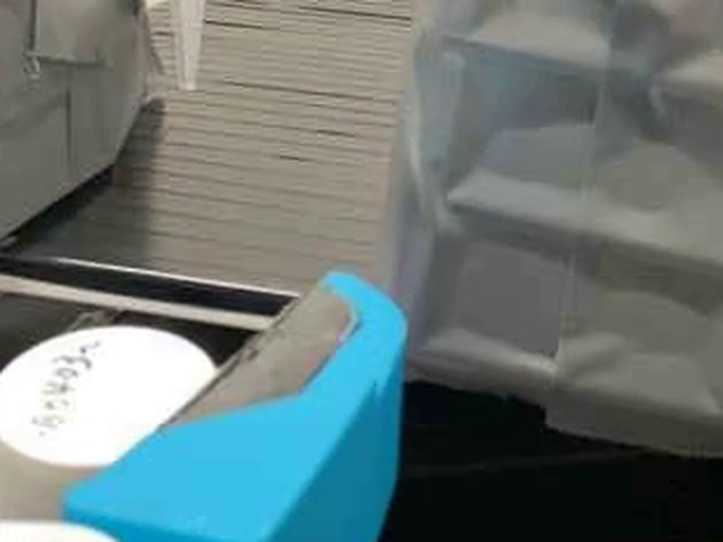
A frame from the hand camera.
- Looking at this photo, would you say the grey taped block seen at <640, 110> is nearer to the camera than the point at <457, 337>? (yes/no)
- Yes
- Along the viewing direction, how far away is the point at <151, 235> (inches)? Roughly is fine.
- Close to 12 in.
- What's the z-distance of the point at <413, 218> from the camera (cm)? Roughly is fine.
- 22 cm from the camera.
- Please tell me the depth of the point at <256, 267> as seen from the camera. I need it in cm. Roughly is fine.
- Its depth is about 28 cm.
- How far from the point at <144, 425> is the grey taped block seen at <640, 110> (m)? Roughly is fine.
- It's about 0.11 m.
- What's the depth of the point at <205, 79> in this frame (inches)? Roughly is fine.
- Roughly 18 in.
